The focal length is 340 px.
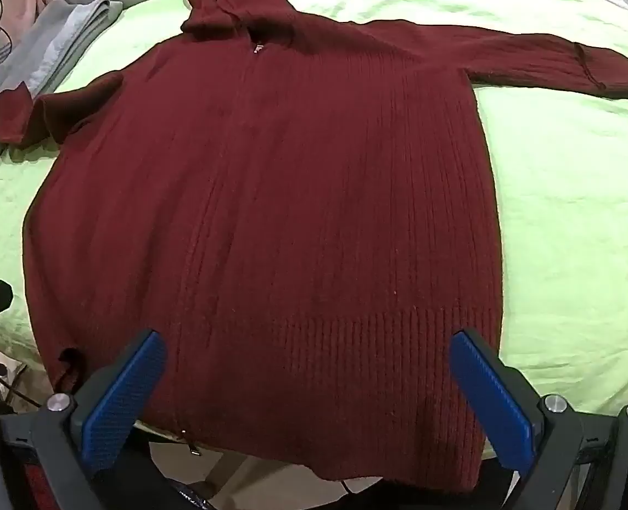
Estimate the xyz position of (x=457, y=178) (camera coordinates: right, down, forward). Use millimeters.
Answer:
(94, -49, 202)

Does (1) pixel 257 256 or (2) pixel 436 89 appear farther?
(2) pixel 436 89

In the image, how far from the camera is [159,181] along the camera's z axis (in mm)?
268

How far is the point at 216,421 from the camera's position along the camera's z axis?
6.78 inches

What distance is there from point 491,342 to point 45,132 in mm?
549

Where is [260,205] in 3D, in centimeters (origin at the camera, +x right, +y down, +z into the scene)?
(-3.8, -3.5, 23.2)

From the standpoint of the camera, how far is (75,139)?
323mm

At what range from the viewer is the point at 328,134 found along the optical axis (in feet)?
0.865

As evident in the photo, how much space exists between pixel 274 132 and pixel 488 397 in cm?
26.3

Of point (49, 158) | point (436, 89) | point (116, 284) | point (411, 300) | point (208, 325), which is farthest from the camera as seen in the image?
point (49, 158)

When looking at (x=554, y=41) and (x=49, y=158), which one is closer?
(x=554, y=41)

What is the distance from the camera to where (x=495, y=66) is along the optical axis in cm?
27.5

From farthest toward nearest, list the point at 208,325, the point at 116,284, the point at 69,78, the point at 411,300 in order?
the point at 69,78, the point at 116,284, the point at 208,325, the point at 411,300

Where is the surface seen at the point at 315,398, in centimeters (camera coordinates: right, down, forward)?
(0.1, 7.3, 16.0)

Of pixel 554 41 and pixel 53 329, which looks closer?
pixel 53 329

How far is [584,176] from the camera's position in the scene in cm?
19.0

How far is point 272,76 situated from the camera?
0.339m

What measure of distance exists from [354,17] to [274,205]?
1.201 ft

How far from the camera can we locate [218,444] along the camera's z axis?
173 mm

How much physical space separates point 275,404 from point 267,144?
0.206 metres

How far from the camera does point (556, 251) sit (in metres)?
0.168

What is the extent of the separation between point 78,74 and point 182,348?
1.961 ft

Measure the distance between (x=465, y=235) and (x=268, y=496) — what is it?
747mm
